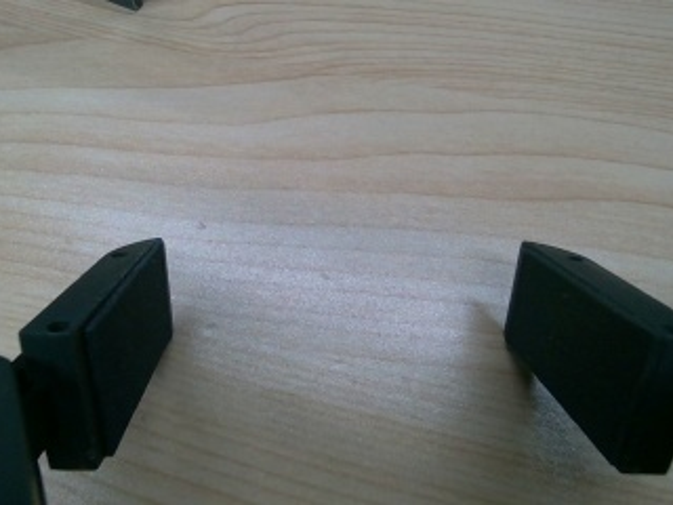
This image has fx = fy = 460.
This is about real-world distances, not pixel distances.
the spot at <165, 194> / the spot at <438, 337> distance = 78 millimetres
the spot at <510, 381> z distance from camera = 104 millimetres
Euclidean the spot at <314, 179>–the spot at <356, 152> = 15 millimetres
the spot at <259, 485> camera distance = 90 millimetres
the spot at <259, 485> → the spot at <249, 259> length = 50 millimetres
